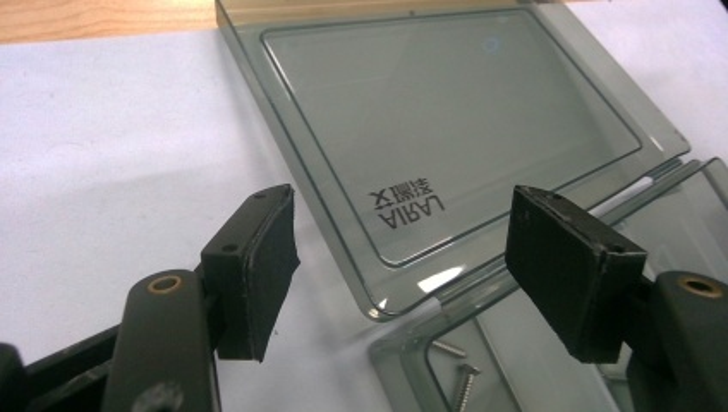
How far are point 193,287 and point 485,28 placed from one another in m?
0.216

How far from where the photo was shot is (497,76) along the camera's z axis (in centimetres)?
20.4

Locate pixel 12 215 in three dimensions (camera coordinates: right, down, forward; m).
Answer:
(-0.099, 0.003, 0.104)

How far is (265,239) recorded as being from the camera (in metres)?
0.074

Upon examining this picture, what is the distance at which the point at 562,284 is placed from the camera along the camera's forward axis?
0.075 meters

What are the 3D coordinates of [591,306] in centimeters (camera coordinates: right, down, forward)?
(4.1, 1.8, 6.7)

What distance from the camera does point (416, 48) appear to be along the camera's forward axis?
0.187m

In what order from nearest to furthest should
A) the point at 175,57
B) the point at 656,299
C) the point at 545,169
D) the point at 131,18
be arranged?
the point at 656,299 < the point at 175,57 < the point at 131,18 < the point at 545,169

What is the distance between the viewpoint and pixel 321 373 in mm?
121

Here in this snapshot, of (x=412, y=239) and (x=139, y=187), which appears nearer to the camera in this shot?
(x=139, y=187)

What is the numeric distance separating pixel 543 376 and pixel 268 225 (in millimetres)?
137

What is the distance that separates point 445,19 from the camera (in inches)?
8.00

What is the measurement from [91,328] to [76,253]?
2.2 cm

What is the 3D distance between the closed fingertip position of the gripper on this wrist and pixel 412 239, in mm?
30

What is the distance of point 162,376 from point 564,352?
165 mm

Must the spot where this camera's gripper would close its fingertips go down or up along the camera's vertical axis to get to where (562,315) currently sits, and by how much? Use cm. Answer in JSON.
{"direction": "down", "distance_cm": 2.0}

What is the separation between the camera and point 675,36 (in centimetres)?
31.1

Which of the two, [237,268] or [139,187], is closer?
[237,268]

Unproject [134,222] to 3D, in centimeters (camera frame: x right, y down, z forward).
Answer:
(-7.1, 0.5, 11.5)

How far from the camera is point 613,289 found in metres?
0.066

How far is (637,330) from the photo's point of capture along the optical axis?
0.064 metres

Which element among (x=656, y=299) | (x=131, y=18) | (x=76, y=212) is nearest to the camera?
(x=656, y=299)

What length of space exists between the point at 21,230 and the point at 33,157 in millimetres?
23

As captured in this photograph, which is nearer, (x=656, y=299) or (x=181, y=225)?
(x=656, y=299)

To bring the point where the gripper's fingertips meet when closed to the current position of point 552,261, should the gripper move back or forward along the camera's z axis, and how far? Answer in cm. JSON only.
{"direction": "back", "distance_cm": 3.3}

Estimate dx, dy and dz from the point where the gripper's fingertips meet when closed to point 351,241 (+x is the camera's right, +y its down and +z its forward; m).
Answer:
(-0.014, 0.010, 0.013)
